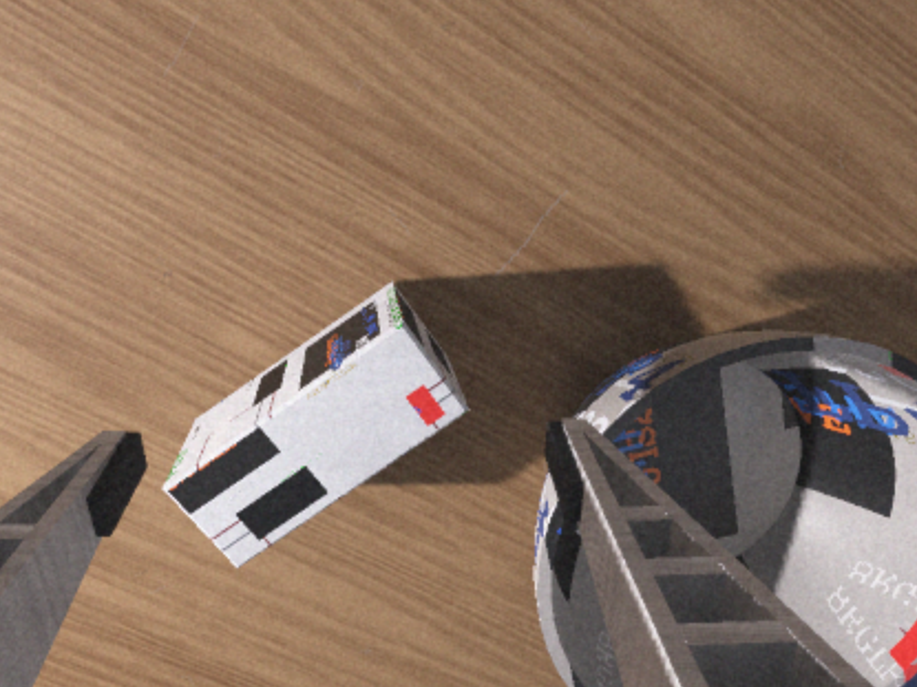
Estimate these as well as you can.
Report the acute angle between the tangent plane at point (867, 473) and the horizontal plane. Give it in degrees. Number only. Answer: 66
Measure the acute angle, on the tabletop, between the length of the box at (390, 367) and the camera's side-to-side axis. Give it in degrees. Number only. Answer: 34
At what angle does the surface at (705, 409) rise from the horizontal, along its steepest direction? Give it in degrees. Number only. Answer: 0
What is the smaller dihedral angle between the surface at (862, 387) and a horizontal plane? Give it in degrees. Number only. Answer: 69
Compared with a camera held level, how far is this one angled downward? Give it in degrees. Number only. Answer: 69
